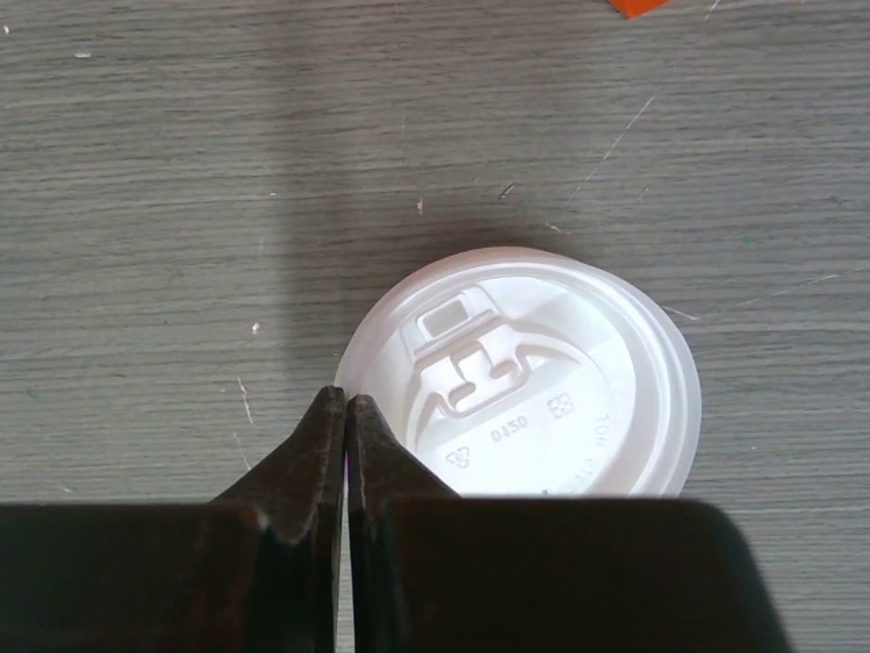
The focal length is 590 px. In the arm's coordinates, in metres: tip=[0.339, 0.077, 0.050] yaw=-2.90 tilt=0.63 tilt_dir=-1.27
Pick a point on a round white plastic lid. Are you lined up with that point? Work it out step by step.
Round white plastic lid: pixel (518, 359)
Going straight down, the gripper lands at: (352, 362)
Gap right in the image ≈ 0.042 m
Gap up in the image ≈ 0.012 m
Image right, in the arm's axes = (cos(yaw), sin(yaw)) = (cos(-2.90), sin(-2.90)) = (-0.971, -0.239)
Image up, in the arm's axes = (-sin(yaw), cos(yaw)) = (0.239, -0.971)
Move = gap right · image right + gap up · image up = 0.042 · (-0.971, -0.239) + 0.012 · (0.239, -0.971) = (-0.038, -0.022) m
Goal = tip + move = (0.339, 0.077) + (-0.038, -0.022) = (0.301, 0.055) m
Length of the move = √((-0.038)² + (-0.022)²) = 0.044 m
Lined up (within 0.02 m)? 0.044 ≥ 0.02, so no
